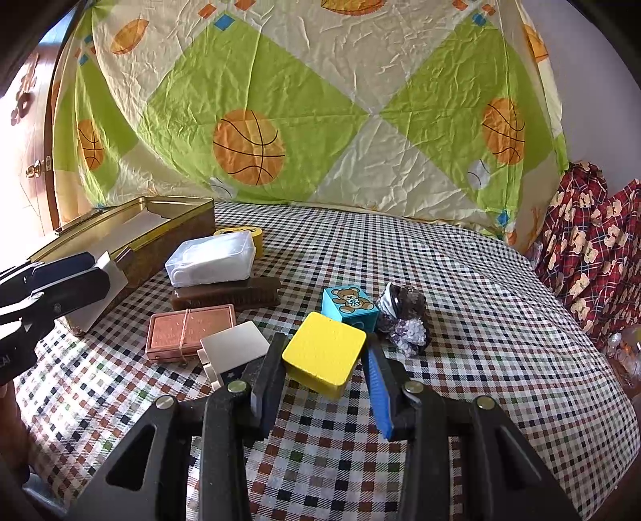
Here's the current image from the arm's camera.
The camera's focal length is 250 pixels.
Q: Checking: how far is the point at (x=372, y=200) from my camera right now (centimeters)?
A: Approx. 47.7 cm.
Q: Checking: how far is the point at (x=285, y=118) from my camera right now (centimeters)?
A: Approx. 39.3 cm.
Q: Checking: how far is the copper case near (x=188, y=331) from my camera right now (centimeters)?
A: Approx. 15.8 cm.
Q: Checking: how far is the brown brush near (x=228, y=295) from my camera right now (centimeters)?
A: Approx. 20.0 cm.
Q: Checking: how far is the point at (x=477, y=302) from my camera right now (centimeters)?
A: Approx. 25.5 cm.
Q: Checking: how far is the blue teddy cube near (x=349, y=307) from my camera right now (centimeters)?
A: Approx. 18.2 cm.
